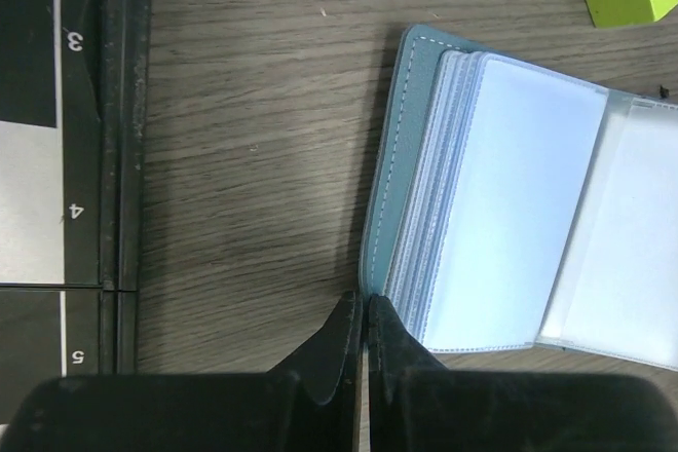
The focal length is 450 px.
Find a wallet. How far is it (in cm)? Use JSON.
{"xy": [574, 197], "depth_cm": 15.9}
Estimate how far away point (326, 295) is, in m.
0.15
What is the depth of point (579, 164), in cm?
15.6
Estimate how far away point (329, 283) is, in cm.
15.1
